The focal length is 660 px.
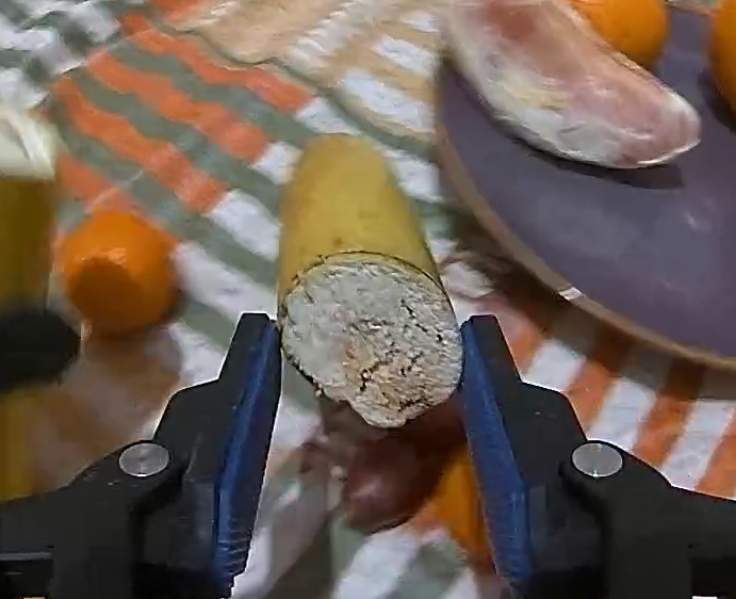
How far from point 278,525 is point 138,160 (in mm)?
141

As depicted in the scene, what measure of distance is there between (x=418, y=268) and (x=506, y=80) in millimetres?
116

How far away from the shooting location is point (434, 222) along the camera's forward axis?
0.211 m

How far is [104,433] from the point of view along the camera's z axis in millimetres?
177

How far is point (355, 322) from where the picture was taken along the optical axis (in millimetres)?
113

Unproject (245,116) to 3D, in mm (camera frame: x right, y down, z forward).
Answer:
(-45, -66, 231)

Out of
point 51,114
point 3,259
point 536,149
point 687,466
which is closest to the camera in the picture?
point 3,259

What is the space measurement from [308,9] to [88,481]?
0.240 m

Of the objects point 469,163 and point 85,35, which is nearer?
point 469,163

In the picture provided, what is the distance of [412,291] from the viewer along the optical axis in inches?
4.40

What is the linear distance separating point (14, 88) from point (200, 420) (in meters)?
0.225

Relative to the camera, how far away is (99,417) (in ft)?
0.588

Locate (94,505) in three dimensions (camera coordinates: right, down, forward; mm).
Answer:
(-33, 27, 75)

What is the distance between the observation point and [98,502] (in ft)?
0.247

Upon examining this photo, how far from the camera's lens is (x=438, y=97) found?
20.5 cm

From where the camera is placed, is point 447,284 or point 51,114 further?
point 51,114

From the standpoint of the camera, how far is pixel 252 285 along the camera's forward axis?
20.2 cm

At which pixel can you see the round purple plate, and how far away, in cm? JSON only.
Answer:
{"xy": [681, 238], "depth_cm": 19.9}
